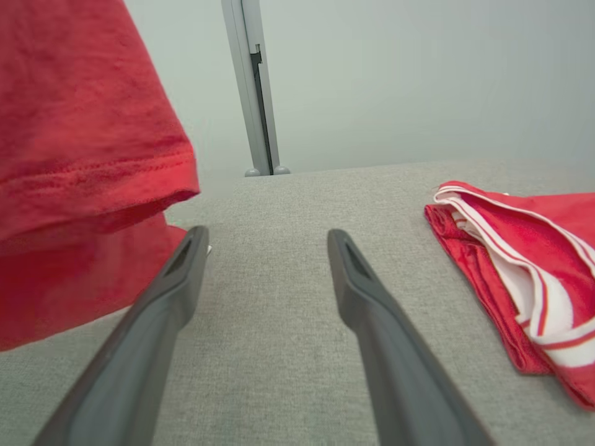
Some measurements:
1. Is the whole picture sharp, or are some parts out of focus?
The gripper fingers in the foreground look blurry, while the surface behind them is sharper.
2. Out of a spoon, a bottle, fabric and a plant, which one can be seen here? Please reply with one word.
Fabric
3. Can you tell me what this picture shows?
Two grey gripper fingers reach over a greyish-green surface with red cloth on the left and a folded red and white cloth on the right, in front of a pale wall or panel with a metal frame.
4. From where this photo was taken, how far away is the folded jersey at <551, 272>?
about 8 inches
